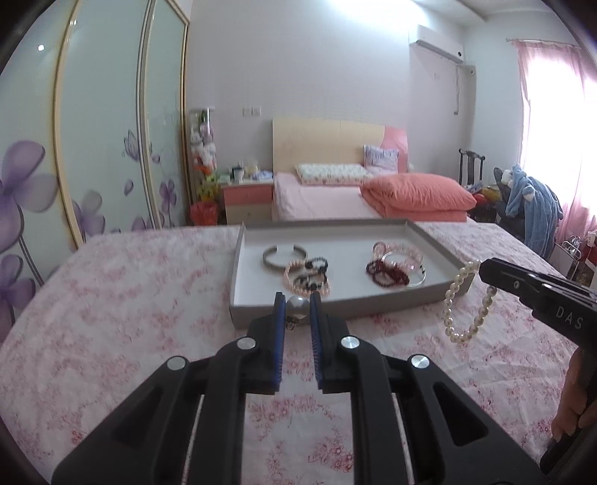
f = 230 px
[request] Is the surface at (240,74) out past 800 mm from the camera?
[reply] Yes.
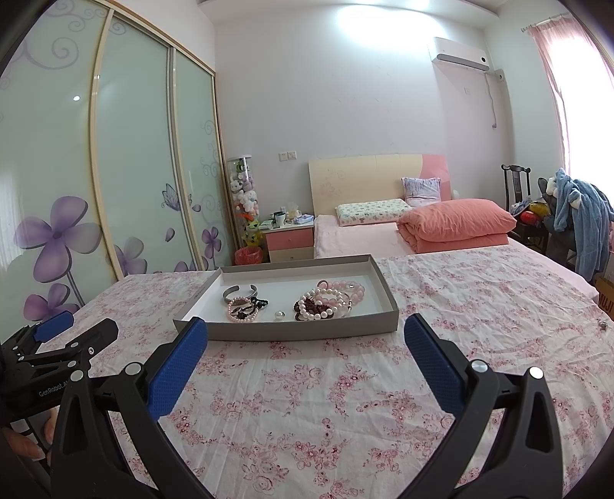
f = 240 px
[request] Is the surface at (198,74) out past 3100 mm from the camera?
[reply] No.
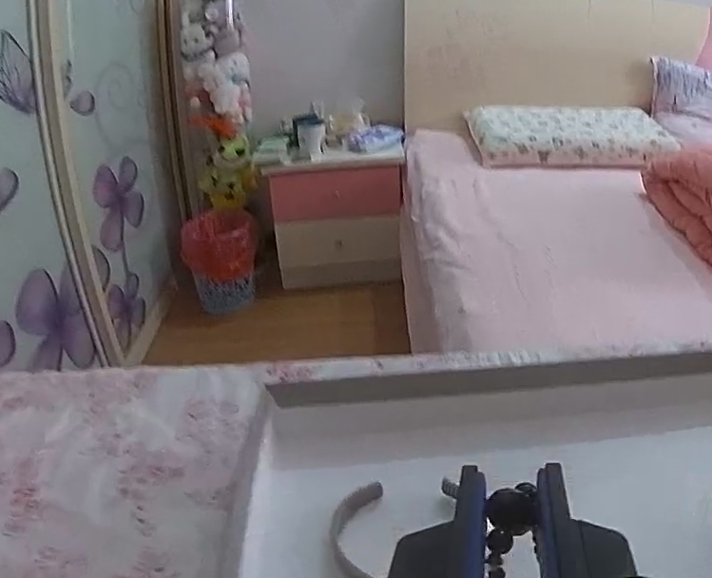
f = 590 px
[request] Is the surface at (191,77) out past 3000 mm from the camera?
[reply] No.
